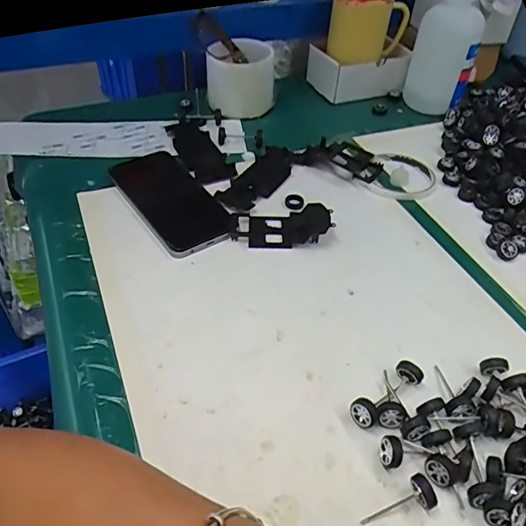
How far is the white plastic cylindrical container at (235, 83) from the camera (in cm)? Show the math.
Edge pixels: (239, 38), (240, 119)
Physical size ≈ 10.8 cm
Apparent size = √((240 - 239)² + (119 - 38)²) = 81 px
Focal length ≈ 490 px
Distance from the camera = focal length · physical size / apparent size = 490 · 10.8 / 81 = 65.3 cm
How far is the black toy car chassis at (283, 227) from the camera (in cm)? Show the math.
Edge pixels: (230, 235), (332, 221)
Physical size ≈ 10.1 cm
Apparent size = √((332 - 230)² + (235 - 221)²) = 103 px
Distance from the camera = focal length · physical size / apparent size = 490 · 10.1 / 103 = 48.0 cm
